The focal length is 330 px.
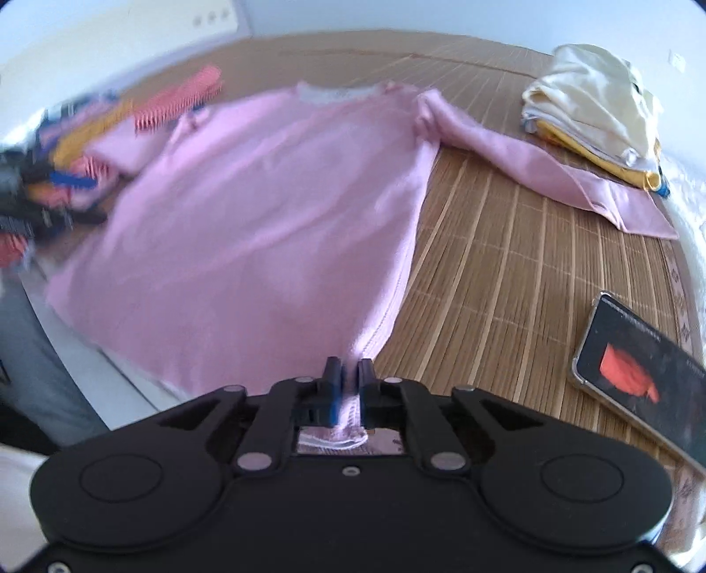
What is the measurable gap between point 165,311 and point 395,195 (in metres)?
0.207

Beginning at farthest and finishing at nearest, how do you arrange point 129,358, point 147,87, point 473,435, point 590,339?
point 147,87
point 129,358
point 590,339
point 473,435

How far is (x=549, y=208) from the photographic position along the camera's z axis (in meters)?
0.260

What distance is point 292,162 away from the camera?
324mm

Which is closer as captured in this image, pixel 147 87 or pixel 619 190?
pixel 619 190

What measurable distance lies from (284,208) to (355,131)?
0.156m

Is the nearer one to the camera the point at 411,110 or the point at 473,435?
the point at 473,435

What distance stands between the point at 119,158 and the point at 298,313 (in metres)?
0.413

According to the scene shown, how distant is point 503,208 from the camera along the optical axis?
10.32 inches

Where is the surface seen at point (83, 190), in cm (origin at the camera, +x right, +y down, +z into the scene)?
(-41.1, -15.2, 34.7)

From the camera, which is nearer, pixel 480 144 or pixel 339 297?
pixel 339 297

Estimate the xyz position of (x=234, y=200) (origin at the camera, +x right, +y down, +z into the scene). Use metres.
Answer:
(-0.118, -0.087, 0.293)

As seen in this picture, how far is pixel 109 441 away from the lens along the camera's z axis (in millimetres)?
49

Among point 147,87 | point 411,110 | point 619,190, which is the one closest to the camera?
point 619,190

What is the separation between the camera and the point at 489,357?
0.176m

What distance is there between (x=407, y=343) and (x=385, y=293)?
0.034 metres

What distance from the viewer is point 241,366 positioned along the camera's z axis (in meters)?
0.180

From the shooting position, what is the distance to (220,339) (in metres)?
0.201

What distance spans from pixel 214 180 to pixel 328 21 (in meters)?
1.873

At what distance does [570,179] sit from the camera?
0.237 m

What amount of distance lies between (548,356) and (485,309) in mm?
52

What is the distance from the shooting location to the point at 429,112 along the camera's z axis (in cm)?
31.6

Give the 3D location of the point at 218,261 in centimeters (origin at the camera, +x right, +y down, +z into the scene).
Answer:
(-11.0, -2.4, 24.5)
